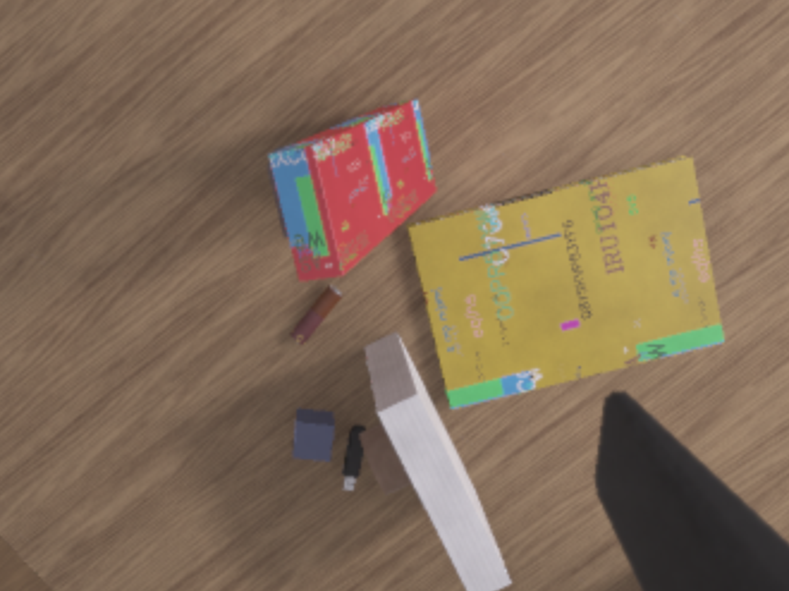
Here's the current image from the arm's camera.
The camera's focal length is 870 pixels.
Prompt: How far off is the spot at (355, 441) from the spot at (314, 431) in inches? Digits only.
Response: 1.6

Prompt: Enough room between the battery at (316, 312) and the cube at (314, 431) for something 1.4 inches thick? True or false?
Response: True

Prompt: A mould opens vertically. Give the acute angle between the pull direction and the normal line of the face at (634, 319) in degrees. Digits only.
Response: 0

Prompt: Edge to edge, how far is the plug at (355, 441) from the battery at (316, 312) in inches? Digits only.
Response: 3.1

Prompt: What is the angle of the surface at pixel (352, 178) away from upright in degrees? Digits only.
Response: 22

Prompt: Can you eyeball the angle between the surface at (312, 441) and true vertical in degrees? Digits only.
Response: 90

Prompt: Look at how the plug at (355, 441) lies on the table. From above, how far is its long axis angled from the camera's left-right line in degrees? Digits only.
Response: 79

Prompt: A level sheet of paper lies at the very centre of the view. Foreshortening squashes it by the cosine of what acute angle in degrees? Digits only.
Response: 16

